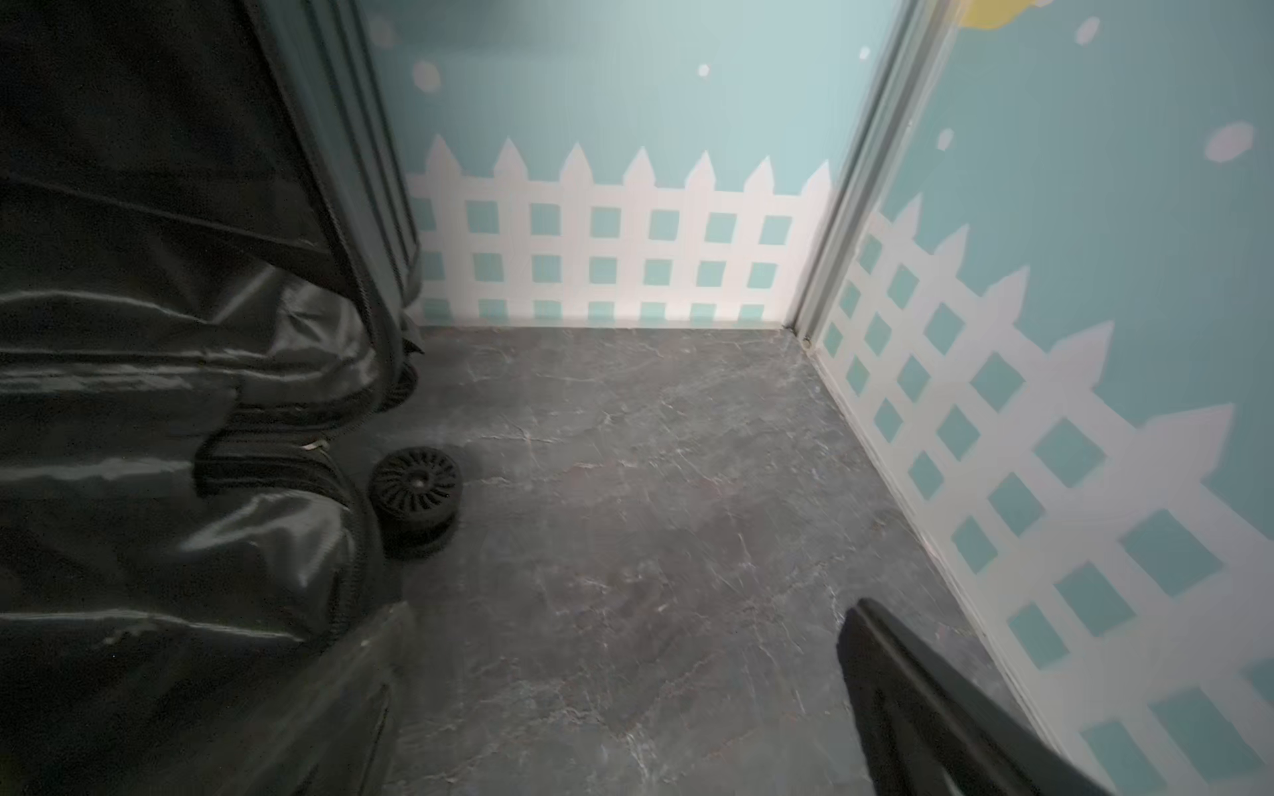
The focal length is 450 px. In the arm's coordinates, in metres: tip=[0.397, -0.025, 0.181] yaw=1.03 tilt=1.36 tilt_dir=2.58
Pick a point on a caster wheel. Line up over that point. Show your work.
Caster wheel: pixel (413, 493)
Going straight down, the gripper lands: below the picture
Offset right in the picture ~ -0.119 m
Offset up in the picture ~ 0.129 m
Picture right, in the arm's axes = (cos(yaw), sin(yaw)) = (cos(1.03), sin(1.03)) = (0.515, 0.857)
Picture up, in the arm's axes = (-sin(yaw), cos(yaw)) = (-0.857, 0.515)
Move = offset right * picture right + offset up * picture up = -0.119 * (0.515, 0.857) + 0.129 * (-0.857, 0.515) = (-0.172, -0.036) m
Target = tip + move = (0.397, -0.025) + (-0.172, -0.036) = (0.225, -0.061) m
Length of the move = sqrt((-0.172)**2 + (-0.036)**2) = 0.176 m
Already lined up (within 0.02 m)? 0.176 >= 0.02, so no
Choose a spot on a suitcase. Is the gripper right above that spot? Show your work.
Suitcase: pixel (210, 286)
Going straight down, the gripper lands: below the picture
Offset right in the picture ~ -0.238 m
Offset up in the picture ~ 0.189 m
Picture right, in the arm's axes = (cos(yaw), sin(yaw)) = (cos(1.03), sin(1.03)) = (0.515, 0.857)
Picture up, in the arm's axes = (-sin(yaw), cos(yaw)) = (-0.857, 0.515)
Move = offset right * picture right + offset up * picture up = -0.238 * (0.515, 0.857) + 0.189 * (-0.857, 0.515) = (-0.285, -0.107) m
Target = tip + move = (0.397, -0.025) + (-0.285, -0.107) = (0.112, -0.132) m
Length of the move = sqrt((-0.285)**2 + (-0.107)**2) = 0.304 m
Lined up (within 0.02 m)? 0.304 >= 0.02, so no
